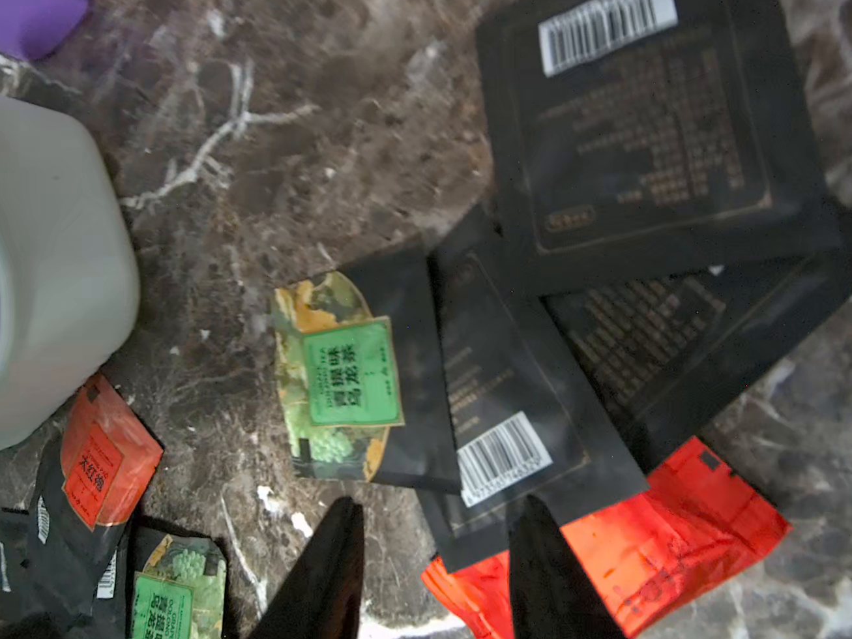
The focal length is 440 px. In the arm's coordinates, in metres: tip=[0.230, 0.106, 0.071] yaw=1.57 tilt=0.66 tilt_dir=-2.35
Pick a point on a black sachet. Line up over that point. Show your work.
Black sachet: at (510, 471)
Spot straight below the gripper: (511, 427)
Offset right in the picture ≈ 0.000 m
Offset up in the picture ≈ -0.012 m
Picture right, in the arm's axes = (cos(yaw), sin(yaw)) = (cos(1.57), sin(1.57)) = (0.001, 1.000)
Picture up, in the arm's axes = (-sin(yaw), cos(yaw)) = (-1.000, 0.001)
Move = offset right × picture right + offset up × picture up = 0.000 × (0.001, 1.000) + (-0.012) × (-1.000, 0.001) = (0.012, 0.000) m
New position = tip + move = (0.230, 0.106) + (0.012, 0.000) = (0.242, 0.106) m
Distance to move = √(0.012² + 0.000²) = 0.012 m
Lined up already (within 0.02 m)? 0.012 < 0.02, so yes
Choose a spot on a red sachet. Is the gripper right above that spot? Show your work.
Red sachet: at (673, 542)
Spot straight below the gripper: (511, 427)
Offset right in the picture ≈ 0.046 m
Offset up in the picture ≈ -0.020 m
Picture right, in the arm's axes = (cos(yaw), sin(yaw)) = (cos(1.57), sin(1.57)) = (0.001, 1.000)
Picture up, in the arm's axes = (-sin(yaw), cos(yaw)) = (-1.000, 0.001)
Move = offset right × picture right + offset up × picture up = 0.046 × (0.001, 1.000) + (-0.020) × (-1.000, 0.001) = (0.020, 0.046) m
New position = tip + move = (0.230, 0.106) + (0.020, 0.046) = (0.250, 0.152) m
Distance to move = √(0.020² + 0.046²) = 0.050 m
Lined up (within 0.02 m)? 0.050 ≥ 0.02, so no
